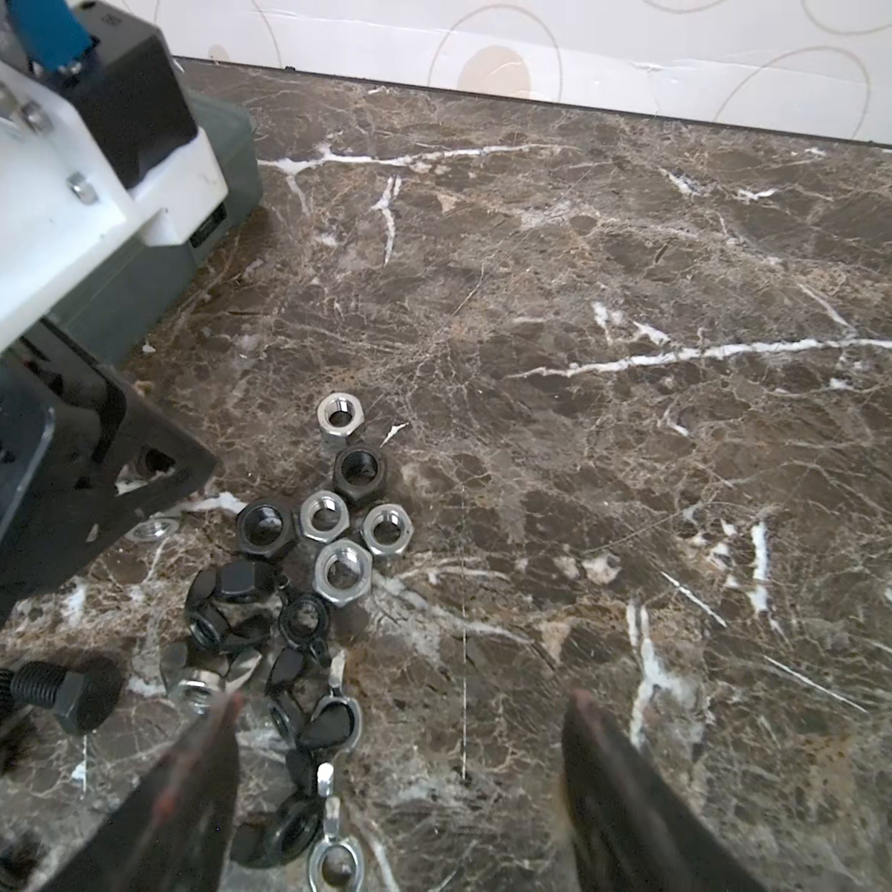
Prompt: If a tool must reach the black screw at 76,695 from the side facing the black nut at 358,469, is that left or right, from the camera's view?
[A] left
[B] right
Response: [B] right

Prompt: If the arm jogs its gripper a bit to the left in the camera image, does that move it away from or toward the black screw at 76,695?
[A] toward
[B] away from
Response: [A] toward

